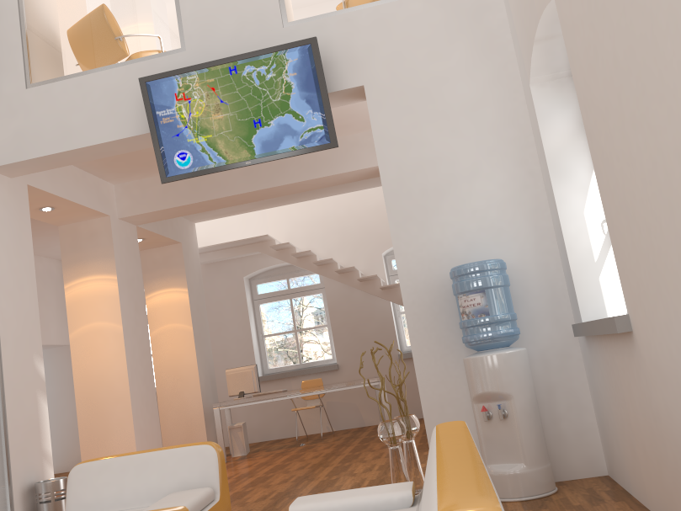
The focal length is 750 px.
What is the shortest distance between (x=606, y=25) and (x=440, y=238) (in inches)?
99.9

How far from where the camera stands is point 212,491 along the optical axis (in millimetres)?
4160

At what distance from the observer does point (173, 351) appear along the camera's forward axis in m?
10.2

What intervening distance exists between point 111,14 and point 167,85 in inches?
39.4

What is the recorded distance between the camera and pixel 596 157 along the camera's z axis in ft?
11.7

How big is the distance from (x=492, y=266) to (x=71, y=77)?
3.69 m

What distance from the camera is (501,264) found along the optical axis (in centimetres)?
491

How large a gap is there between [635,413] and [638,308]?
763mm

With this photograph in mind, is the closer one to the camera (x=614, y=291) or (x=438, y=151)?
(x=614, y=291)

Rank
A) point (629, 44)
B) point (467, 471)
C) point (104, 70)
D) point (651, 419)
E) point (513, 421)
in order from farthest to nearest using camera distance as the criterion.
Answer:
point (104, 70), point (513, 421), point (651, 419), point (629, 44), point (467, 471)

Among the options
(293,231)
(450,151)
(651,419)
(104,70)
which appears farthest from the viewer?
(293,231)

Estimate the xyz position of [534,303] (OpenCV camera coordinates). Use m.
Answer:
(1.33, 0.33, 5.21)

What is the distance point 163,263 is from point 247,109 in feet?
17.4

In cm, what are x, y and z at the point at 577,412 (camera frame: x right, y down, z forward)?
(158, 105, 508)

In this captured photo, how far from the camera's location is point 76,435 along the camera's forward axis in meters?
11.9

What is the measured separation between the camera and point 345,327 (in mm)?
11821

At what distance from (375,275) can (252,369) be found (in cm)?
221

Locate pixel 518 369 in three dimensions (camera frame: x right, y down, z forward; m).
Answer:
(1.12, 0.71, 4.76)

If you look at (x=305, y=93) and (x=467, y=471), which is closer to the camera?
(x=467, y=471)

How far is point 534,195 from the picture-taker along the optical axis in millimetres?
5296

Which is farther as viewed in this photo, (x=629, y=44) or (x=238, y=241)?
(x=238, y=241)

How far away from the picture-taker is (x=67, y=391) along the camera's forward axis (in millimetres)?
12030

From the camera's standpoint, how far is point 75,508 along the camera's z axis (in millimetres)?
4255
